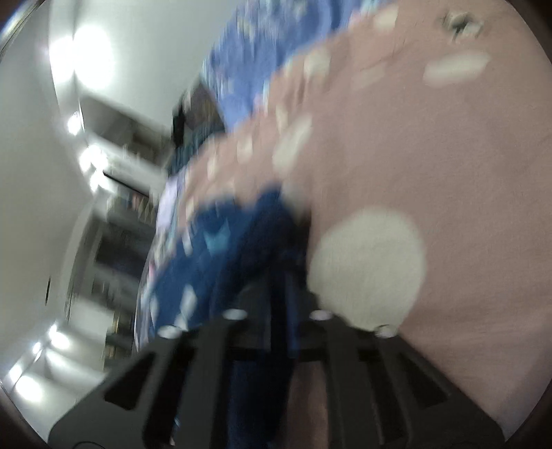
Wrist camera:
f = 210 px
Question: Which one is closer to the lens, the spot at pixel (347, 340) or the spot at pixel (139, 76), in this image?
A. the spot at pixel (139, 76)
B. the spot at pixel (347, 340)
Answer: B

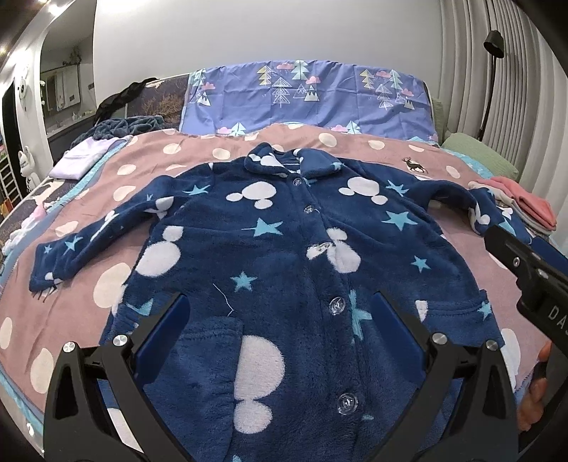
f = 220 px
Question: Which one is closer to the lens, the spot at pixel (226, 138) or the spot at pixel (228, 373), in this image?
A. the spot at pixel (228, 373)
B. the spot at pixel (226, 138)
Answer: A

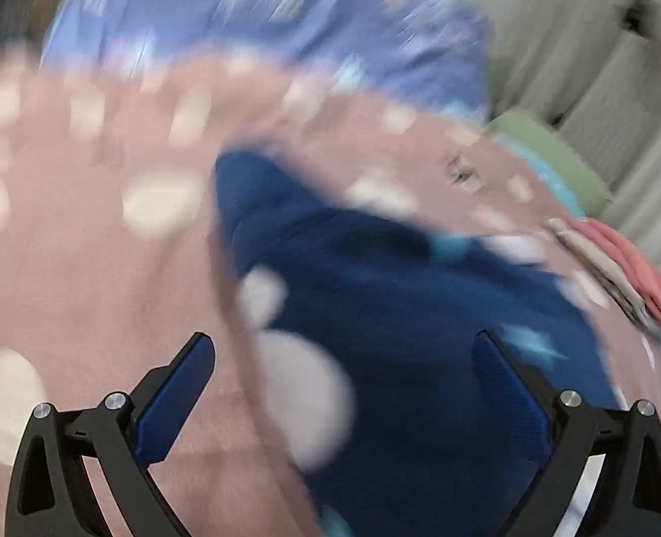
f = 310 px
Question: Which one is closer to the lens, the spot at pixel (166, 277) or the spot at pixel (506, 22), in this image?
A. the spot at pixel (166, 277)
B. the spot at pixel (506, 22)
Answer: A

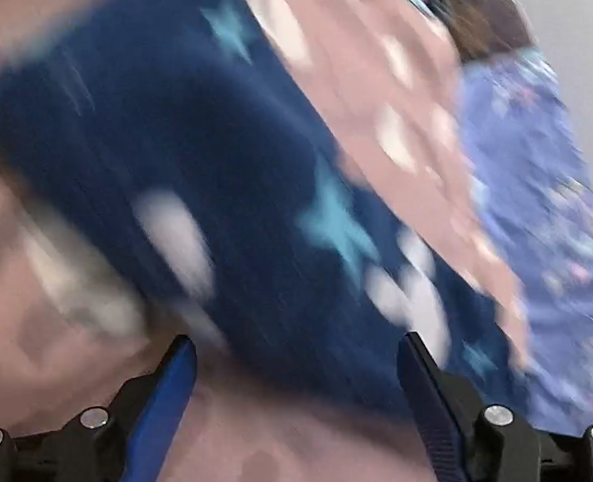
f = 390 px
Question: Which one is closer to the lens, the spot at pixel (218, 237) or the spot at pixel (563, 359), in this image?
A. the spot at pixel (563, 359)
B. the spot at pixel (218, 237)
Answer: B

